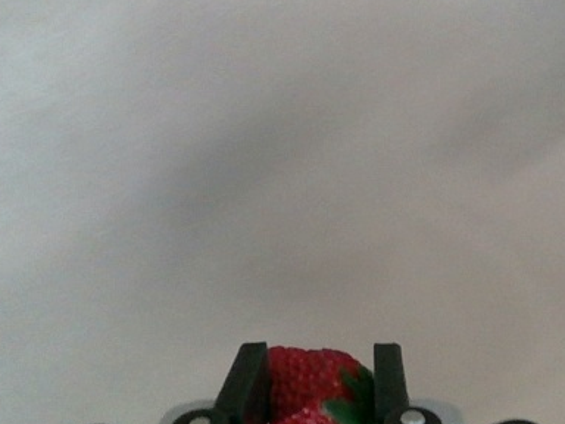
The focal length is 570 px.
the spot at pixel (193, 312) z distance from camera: 0.316 m.
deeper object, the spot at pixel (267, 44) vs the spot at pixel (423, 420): The spot at pixel (267, 44).
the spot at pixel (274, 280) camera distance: 0.301 m.
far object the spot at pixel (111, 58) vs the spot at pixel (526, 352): The spot at pixel (526, 352).
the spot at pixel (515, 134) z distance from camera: 0.247 m.
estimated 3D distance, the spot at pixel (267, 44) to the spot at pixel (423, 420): 0.173 m.
